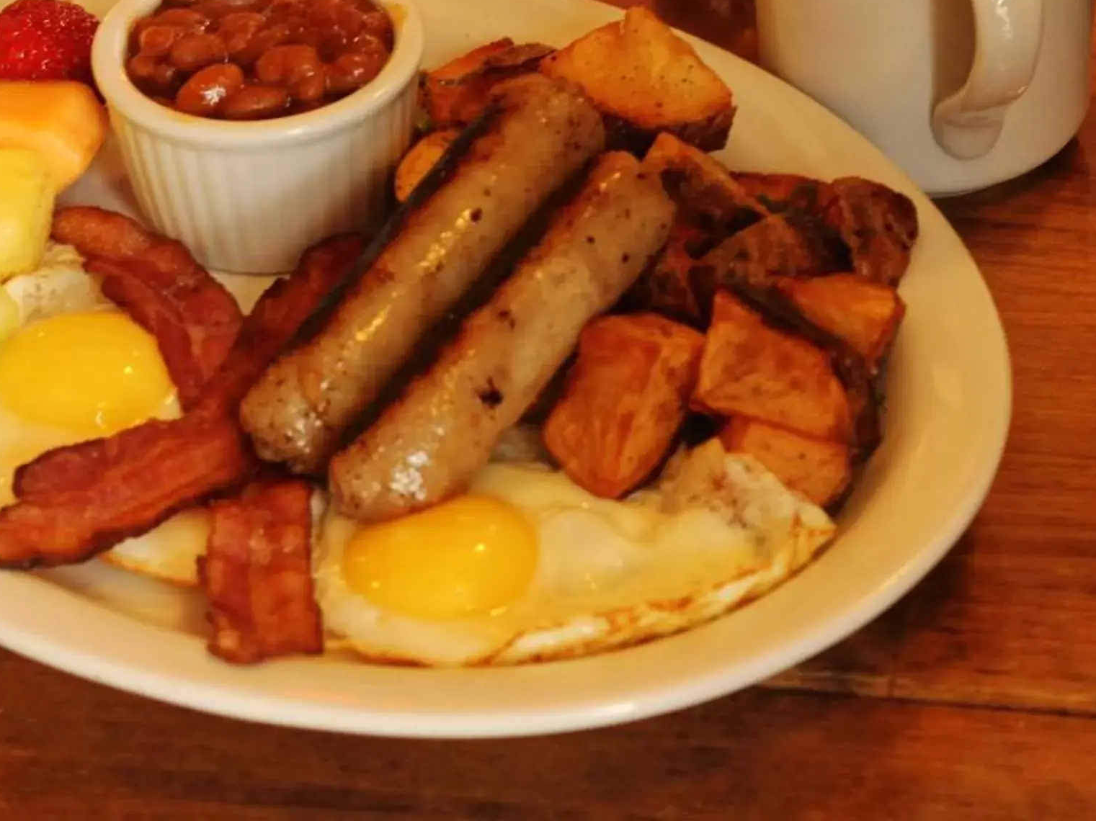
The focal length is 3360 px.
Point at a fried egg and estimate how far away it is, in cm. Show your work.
Location: (561, 564)
Endpoints: (319, 599), (829, 521)
Apparent size = √((829 − 319)² + (599 − 521)²) = 516 px
Physical size ≈ 10.3 cm
Distance = focal length × physical size ÷ apparent size = 3360 × 10.3 ÷ 516 = 67.1 cm
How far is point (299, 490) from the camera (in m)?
0.69
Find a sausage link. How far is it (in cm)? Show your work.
Location: (423, 271)
Endpoints: (263, 456), (578, 94)
Apparent size = √((578 − 263)² + (456 − 94)²) = 480 px
Physical size ≈ 10.0 cm
Distance = focal length × physical size ÷ apparent size = 3360 × 10.0 ÷ 480 = 70.0 cm
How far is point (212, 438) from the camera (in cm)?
69.8
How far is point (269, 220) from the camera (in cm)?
77.5
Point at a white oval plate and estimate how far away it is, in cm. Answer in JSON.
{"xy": [140, 621], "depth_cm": 67.9}
